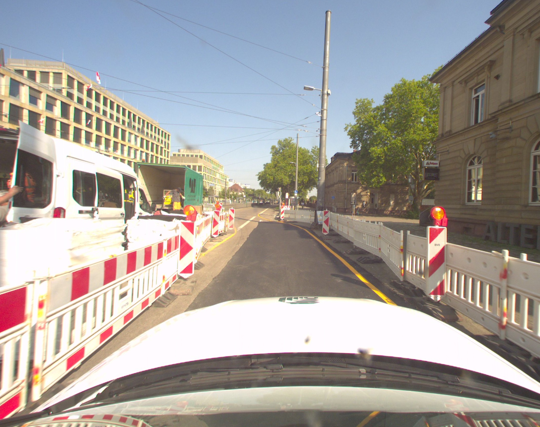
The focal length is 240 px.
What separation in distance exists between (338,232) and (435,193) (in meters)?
8.75

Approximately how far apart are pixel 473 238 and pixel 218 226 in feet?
40.2

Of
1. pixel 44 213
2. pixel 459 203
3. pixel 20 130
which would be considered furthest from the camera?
pixel 459 203

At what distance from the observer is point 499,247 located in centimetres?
859

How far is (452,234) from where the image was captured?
12431 mm

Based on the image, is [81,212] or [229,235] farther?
[229,235]

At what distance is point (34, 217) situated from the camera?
422cm

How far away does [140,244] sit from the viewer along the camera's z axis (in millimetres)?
4883

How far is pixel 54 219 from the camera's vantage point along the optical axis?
4.76 m

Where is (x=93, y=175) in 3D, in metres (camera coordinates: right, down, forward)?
(-3.85, -0.85, 5.81)

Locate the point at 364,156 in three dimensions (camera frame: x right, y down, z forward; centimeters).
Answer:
(1561, -926, 3800)

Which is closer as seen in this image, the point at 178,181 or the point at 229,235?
the point at 229,235

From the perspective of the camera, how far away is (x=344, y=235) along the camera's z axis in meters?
10.7

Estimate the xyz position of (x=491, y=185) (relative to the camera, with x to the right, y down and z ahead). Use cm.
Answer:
(1101, -138, 1086)

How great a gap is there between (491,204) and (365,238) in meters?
8.60

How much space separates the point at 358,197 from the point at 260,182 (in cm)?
3249

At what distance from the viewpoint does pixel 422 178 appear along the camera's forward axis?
14.9 meters

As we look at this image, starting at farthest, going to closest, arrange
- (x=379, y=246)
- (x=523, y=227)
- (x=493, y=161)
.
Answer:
(x=493, y=161)
(x=523, y=227)
(x=379, y=246)

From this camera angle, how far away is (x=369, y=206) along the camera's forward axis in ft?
143

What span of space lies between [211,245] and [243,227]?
5.77 meters

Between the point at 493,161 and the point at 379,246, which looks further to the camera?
the point at 493,161

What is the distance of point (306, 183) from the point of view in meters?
63.0

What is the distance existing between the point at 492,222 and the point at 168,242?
504 inches
